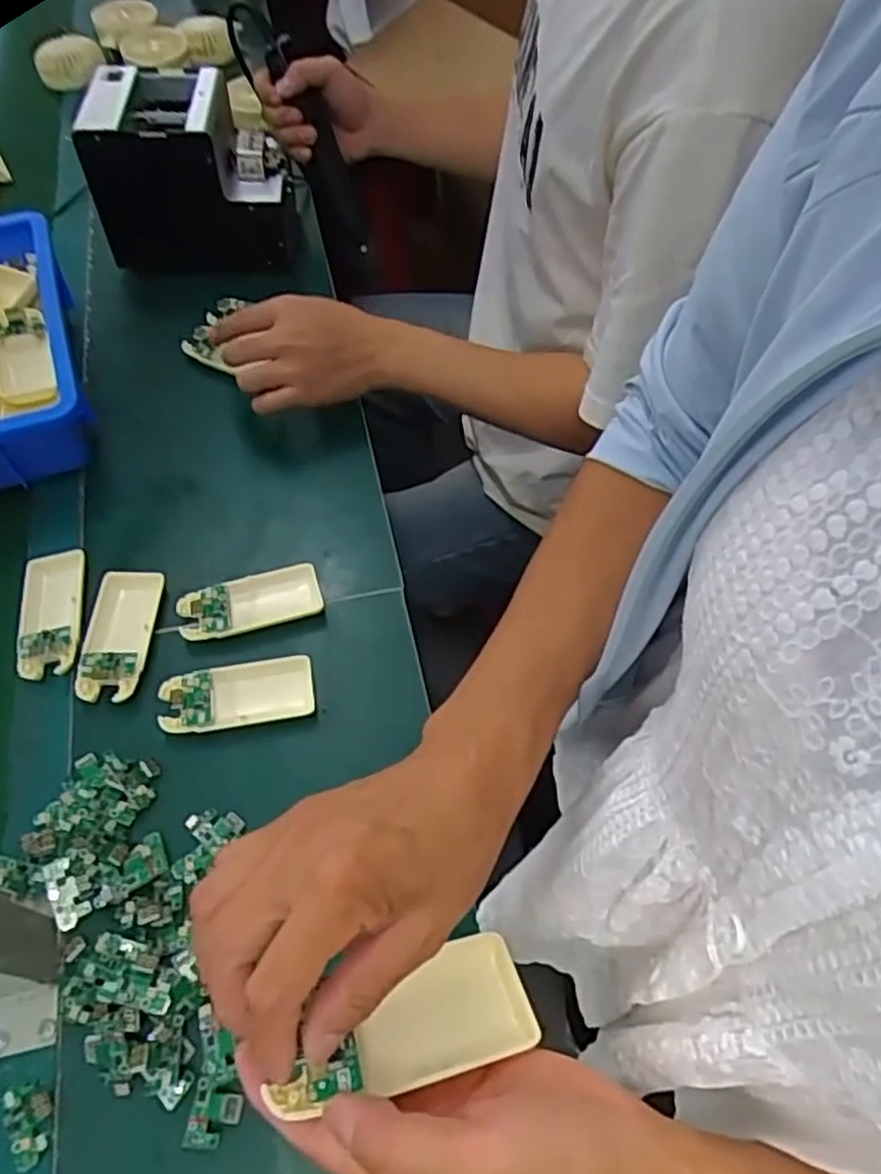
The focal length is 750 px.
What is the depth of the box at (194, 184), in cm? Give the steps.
Edges: (85, 179), (288, 180)
Actual size ≈ 21.3 cm
Size in the image = √((288 − 85)² + (180 − 179)²) = 203 px
Distance from the camera = focal length × actual size ÷ size in the image = 750 × 21.3 ÷ 203 = 78.7 cm
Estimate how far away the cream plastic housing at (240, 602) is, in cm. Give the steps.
Edges: (177, 629), (321, 591)
Actual size ≈ 11.4 cm
Size in the image = √((321 − 177)² + (629 − 591)²) = 149 px
Distance from the camera = focal length × actual size ÷ size in the image = 750 × 11.4 ÷ 149 = 57.4 cm
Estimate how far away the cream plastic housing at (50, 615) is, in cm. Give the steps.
Edges: (52, 554), (41, 680)
Actual size ≈ 9.6 cm
Size in the image = √((52 − 41)² + (680 − 554)²) = 126 px
Distance from the camera = focal length × actual size ÷ size in the image = 750 × 9.6 ÷ 126 = 57.1 cm
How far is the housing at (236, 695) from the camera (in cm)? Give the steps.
Edges: (157, 716), (315, 691)
Actual size ≈ 11.3 cm
Size in the image = √((315 − 157)² + (716 − 691)²) = 160 px
Distance from the camera = focal length × actual size ÷ size in the image = 750 × 11.3 ÷ 160 = 53.0 cm
